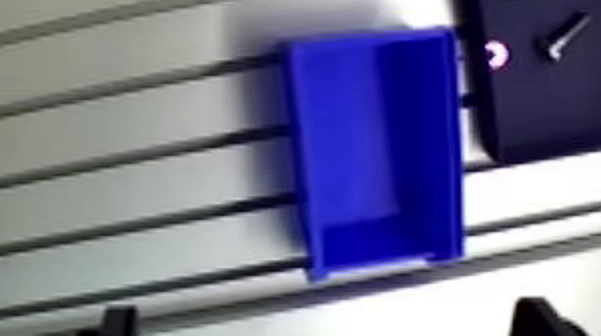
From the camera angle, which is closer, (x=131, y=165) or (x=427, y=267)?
(x=131, y=165)

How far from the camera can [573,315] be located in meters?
0.60

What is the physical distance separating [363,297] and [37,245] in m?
0.24

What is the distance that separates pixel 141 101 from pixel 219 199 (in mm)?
88

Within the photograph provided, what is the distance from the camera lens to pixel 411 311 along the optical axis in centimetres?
57.2

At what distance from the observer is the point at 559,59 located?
0.55m

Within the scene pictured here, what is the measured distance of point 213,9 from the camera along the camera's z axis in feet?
1.66

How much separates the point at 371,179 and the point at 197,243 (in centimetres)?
13.3

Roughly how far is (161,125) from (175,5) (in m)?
0.08

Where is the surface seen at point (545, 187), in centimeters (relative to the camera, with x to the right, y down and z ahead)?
(19.1, 1.2, 57.6)

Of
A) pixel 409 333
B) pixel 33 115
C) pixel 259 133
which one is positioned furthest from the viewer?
pixel 409 333

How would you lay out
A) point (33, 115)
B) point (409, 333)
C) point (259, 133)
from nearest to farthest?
1. point (33, 115)
2. point (259, 133)
3. point (409, 333)

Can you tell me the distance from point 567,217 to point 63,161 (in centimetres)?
38.7

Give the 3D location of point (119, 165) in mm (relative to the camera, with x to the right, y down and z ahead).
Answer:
(-126, -3, 528)

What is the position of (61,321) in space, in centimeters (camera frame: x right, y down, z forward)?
(-17.9, 11.5, 55.1)

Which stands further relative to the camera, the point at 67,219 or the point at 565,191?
the point at 565,191

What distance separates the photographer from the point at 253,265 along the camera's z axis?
1.828 feet

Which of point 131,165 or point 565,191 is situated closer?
point 131,165

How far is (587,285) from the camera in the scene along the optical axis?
59.2 centimetres

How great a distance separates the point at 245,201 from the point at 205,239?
4.0 cm

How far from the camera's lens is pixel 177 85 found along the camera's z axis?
0.52 m

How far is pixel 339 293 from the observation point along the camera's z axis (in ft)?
1.85

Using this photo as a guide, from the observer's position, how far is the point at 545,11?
1.754 ft
